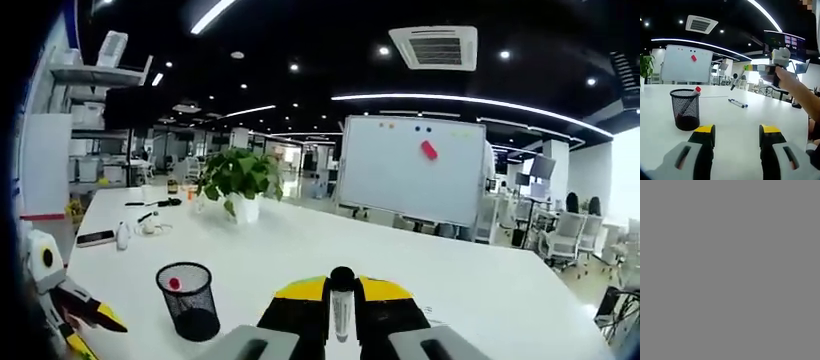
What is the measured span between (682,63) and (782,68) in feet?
4.487

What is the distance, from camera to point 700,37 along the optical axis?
119.95 inches

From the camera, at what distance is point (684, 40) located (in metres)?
2.839

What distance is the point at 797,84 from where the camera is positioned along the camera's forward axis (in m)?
0.204

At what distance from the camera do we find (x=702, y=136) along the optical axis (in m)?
0.077

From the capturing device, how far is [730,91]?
87.5 cm

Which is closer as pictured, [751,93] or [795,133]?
[795,133]

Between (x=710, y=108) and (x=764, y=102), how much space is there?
1.352 ft

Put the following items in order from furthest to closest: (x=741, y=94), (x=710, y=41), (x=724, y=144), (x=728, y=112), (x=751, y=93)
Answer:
(x=710, y=41)
(x=751, y=93)
(x=741, y=94)
(x=728, y=112)
(x=724, y=144)

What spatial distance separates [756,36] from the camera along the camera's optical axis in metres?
2.767

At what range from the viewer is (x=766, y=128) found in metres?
0.086

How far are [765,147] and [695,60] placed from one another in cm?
144.3

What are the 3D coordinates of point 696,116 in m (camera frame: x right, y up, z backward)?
(-0.092, -0.072, -0.194)

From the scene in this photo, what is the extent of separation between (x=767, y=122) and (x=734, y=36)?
151.38 inches

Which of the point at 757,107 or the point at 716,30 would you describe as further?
the point at 716,30

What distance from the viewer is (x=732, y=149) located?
0.140 m

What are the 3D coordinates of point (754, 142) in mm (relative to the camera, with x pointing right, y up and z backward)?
(60, -134, -163)

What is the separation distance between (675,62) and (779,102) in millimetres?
1526

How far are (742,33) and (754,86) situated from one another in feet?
9.434

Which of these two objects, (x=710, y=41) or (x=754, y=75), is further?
(x=754, y=75)

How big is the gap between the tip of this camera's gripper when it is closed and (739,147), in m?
0.084

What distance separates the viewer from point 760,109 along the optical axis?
1.343 ft

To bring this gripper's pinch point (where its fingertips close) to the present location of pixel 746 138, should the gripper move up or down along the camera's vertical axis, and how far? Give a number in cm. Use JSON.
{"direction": "down", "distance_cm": 7.7}

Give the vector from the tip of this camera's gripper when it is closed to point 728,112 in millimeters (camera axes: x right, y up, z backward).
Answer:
(-13, -47, -212)

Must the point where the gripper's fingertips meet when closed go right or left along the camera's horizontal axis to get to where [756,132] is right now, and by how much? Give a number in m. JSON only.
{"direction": "right", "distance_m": 0.073}

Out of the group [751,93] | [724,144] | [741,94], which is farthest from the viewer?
[751,93]

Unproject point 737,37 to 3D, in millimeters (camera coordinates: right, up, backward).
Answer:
(315, 2468, -3119)
